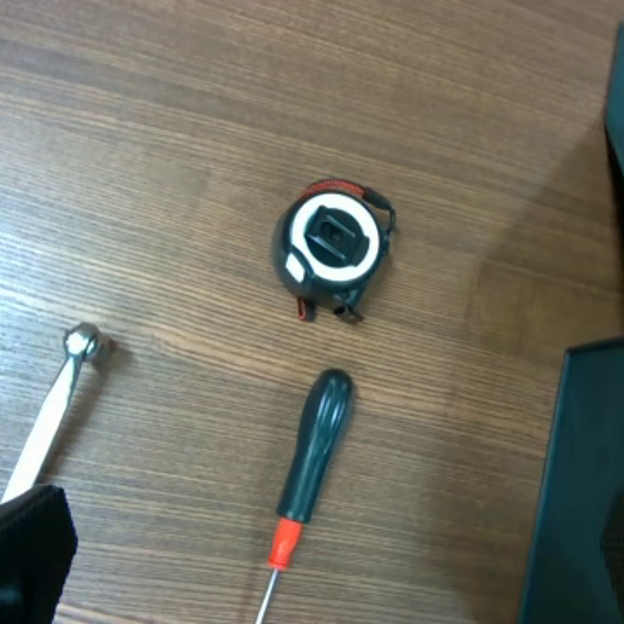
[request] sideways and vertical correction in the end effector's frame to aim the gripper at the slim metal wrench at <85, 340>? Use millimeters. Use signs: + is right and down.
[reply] -111, 46
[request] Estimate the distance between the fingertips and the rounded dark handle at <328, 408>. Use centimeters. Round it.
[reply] 18
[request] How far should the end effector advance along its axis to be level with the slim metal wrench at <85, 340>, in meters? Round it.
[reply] 0.14
